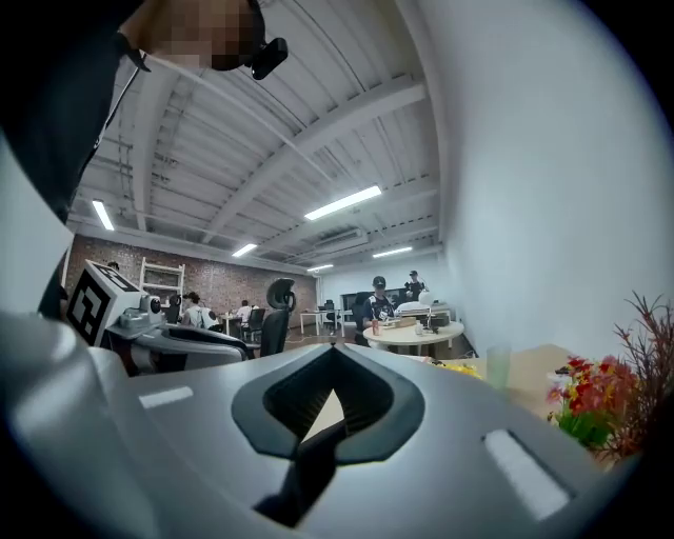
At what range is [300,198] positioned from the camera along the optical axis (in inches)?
110.97

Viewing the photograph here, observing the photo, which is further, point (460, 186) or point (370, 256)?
point (370, 256)

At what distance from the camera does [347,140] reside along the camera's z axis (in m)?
1.727

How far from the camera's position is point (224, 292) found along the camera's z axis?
4103 millimetres

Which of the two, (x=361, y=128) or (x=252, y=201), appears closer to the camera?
(x=361, y=128)

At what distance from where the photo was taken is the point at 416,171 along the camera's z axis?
2.300m

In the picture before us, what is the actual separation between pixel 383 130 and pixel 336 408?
2.530m

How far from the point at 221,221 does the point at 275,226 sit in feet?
4.251

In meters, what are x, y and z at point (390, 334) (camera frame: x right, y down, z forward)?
(0.496, 0.641, 1.373)

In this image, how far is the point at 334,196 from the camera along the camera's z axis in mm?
2872

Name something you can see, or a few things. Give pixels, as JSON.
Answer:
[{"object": "box", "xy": [93, 301]}]

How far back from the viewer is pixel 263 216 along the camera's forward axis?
3229 millimetres

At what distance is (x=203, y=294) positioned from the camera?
11.801ft

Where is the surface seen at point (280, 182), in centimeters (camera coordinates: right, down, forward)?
(-92.1, -136.0, 232.7)

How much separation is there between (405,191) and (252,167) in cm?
257.6

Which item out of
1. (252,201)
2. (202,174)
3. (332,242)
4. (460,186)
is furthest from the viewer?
(332,242)

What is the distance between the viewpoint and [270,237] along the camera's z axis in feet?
14.101

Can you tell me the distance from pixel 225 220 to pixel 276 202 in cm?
110.5
